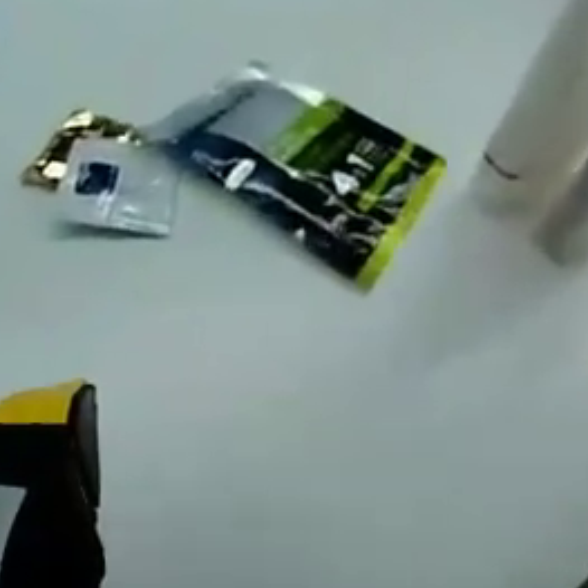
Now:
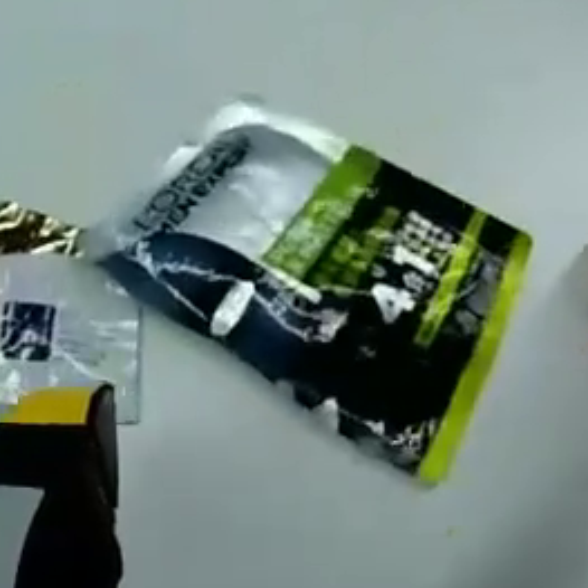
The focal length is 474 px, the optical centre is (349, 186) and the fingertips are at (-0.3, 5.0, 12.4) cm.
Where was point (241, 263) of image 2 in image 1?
[247, 150]
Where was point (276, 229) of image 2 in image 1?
[271, 135]
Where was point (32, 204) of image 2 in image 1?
[98, 113]
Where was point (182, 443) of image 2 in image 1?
[197, 250]
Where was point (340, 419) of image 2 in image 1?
[305, 241]
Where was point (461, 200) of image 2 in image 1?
[398, 134]
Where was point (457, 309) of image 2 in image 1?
[388, 191]
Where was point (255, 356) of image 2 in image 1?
[253, 200]
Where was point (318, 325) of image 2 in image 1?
[294, 189]
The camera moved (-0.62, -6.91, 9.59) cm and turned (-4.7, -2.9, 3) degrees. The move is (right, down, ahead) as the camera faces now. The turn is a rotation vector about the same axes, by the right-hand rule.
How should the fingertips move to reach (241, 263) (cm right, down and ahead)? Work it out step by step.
In image 1: (247, 150)
Lens distortion: small
Without the rotation = (247, 150) rotated by (4.7, 2.9, -3) degrees = (268, 116)
Shift in y = 116 - 263 = -147 px
Pixels from centre = 116 - 186 = -70 px
Depth = (focal length * move down - pixels from centre * move ahead) / shift = (474 * (-6.91) - (-70) * 9.59) / (-147) = (-3275.34 - (-671.3)) / (-147) = -2604.04 / (-147) = 17.7 cm
Right of the camera ~ -4.2 cm
Down from the camera ~ 3.0 cm
Offset = (right, down, depth) - fingertips = (-4.2, 3.0, 17.7) - (-0.3, 5.0, 12.4) = (-3.9, -2.0, 5.3) cm
If I closed now, would that point be between the fingertips? no
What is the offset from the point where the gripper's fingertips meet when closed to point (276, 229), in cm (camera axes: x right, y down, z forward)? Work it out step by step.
In image 1: (271, 135)
Lens distortion: small
Without the rotation = (271, 135) rotated by (4.7, 2.9, -3) degrees = (291, 99)
Shift in y = 99 - 229 = -130 px
Pixels from centre = 99 - 186 = -87 px
Depth = (focal length * move down - pixels from centre * move ahead) / shift = (474 * (-6.91) - (-87) * 9.59) / (-130) = (-3275.34 - (-834.33)) / (-130) = -2441.01 / (-130) = 18.8 cm
Right of the camera = (x - centre x) * depth / focal length = (276 - 349) * 18.8 / 474 = -2.9 cm
Down from the camera = (y - centre y) * depth / focal length = (229 - 186) * 18.8 / 474 = 1.7 cm
Offset = (right, down, depth) - fingertips = (-2.9, 1.7, 18.8) - (-0.3, 5.0, 12.4) = (-2.6, -3.3, 6.4) cm
If I closed now, would that point be between the fingertips? no
